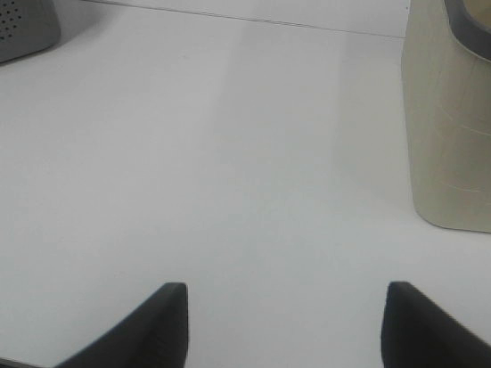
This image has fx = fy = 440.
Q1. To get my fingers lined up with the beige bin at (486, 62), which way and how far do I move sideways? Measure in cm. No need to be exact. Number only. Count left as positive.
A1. -14

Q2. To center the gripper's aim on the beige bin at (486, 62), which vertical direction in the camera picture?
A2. up

